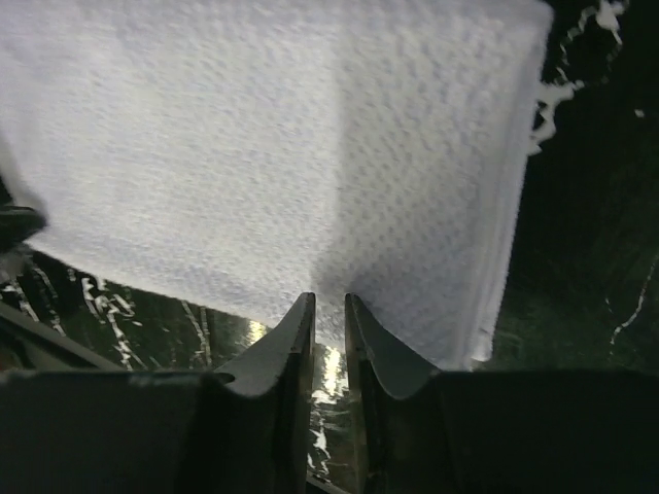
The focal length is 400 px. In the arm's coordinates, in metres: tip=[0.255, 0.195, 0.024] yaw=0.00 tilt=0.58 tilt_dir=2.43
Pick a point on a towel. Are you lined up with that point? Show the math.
Towel: at (234, 156)
Spot straight below the gripper: (339, 291)
Offset right in the image: about -0.042 m
Offset up in the image: about 0.048 m
Image right, in the arm's axes = (cos(yaw), sin(yaw)) = (cos(0.00), sin(0.00)) = (1.000, 0.000)
Image up, in the arm's axes = (-sin(yaw), cos(yaw)) = (0.000, 1.000)
Move = offset right * image right + offset up * image up = -0.042 * (1.000, 0.000) + 0.048 * (0.000, 1.000) = (-0.042, 0.048) m
Goal = tip + move = (0.255, 0.195) + (-0.042, 0.048) = (0.213, 0.243) m
Distance to move = sqrt((-0.042)^2 + 0.048^2) = 0.064 m
Lined up (within 0.02 m)? 0.064 >= 0.02, so no
